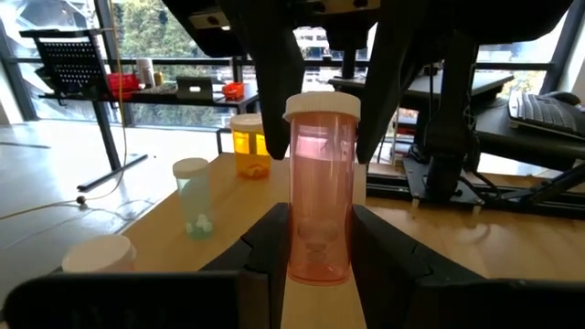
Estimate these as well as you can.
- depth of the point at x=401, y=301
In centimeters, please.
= 6.4
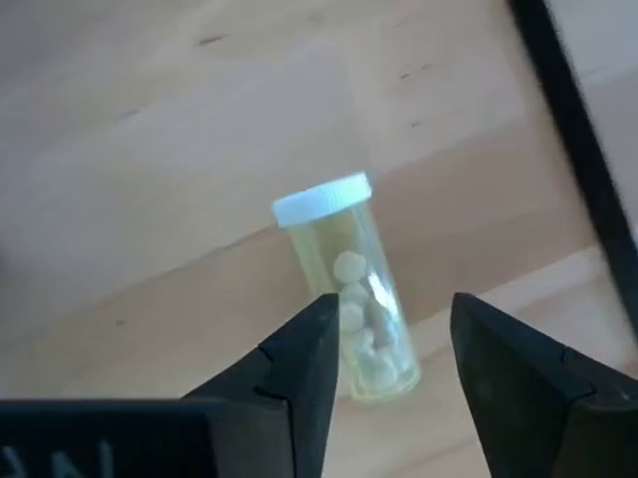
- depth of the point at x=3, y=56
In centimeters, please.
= 11.9
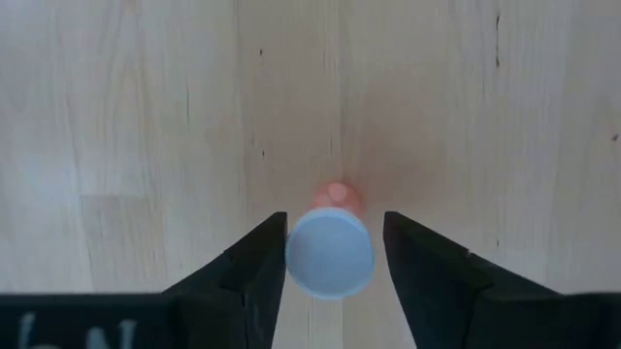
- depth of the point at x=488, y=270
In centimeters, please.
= 6.3
